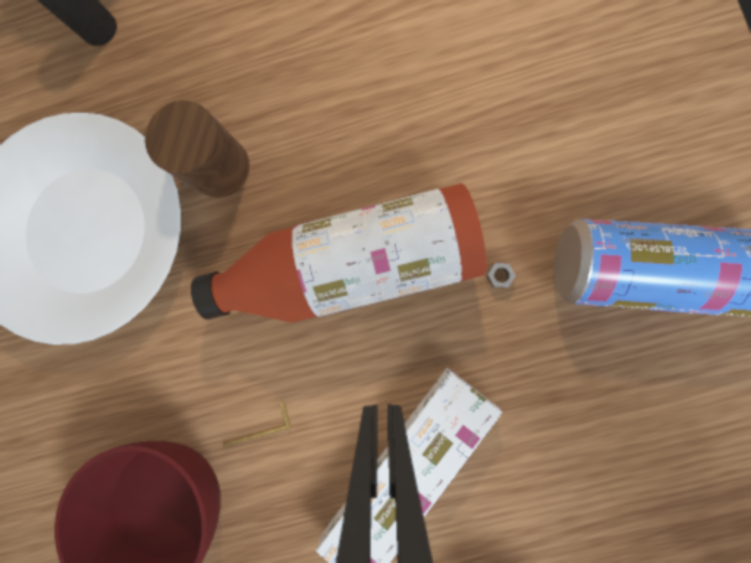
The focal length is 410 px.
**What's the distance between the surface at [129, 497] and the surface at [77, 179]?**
0.240 m.

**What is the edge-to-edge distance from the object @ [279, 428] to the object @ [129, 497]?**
0.015 m.

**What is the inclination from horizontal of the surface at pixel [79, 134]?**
24°.

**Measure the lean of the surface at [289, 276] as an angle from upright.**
80°.

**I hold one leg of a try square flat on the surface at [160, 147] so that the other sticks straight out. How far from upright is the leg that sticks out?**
0°.

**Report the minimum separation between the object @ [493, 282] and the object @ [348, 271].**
0.010 m.

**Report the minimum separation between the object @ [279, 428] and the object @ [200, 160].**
0.158 m.

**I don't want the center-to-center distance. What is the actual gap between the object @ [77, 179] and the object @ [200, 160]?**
0.004 m.

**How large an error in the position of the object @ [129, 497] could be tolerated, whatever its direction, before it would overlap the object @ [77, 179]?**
0.076 m.

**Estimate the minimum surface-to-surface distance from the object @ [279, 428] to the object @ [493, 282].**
0.167 m.

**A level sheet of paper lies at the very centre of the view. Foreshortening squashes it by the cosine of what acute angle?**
7°.

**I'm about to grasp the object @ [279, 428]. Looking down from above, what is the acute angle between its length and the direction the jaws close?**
16°.

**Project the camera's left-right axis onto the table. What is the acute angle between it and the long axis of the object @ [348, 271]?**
14°.

